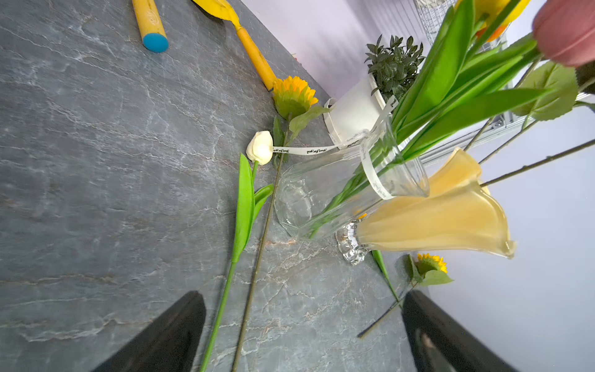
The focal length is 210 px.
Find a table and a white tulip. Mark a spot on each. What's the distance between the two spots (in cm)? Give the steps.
Table: at (97, 161), depth: about 17.4 cm
White tulip: at (259, 147), depth: about 28.1 cm
Gap across the image: about 11.9 cm
Depth gap = 28.1 - 17.4 = 10.7 cm
Total distance = sqrt(gap across the image^2 + depth gap^2) = sqrt(11.9^2 + 10.7^2) = 16.0 cm
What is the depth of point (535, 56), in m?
0.117
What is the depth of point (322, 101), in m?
0.569
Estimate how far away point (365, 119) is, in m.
0.468
